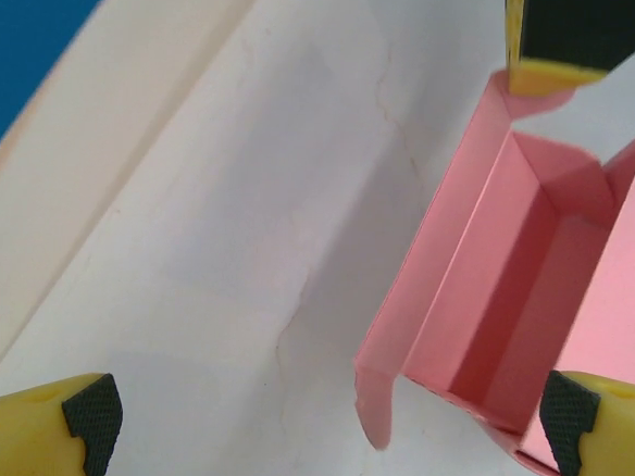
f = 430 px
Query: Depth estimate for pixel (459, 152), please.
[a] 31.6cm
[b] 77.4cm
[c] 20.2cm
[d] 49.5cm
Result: c
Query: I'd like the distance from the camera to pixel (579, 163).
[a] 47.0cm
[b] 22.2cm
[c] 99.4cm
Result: b
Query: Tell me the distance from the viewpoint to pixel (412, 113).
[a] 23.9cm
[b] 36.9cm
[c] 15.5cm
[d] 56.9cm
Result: b
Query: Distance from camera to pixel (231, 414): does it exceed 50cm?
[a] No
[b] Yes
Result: a
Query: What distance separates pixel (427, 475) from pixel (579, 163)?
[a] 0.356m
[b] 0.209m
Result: b
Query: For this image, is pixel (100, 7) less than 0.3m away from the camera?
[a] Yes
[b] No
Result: b
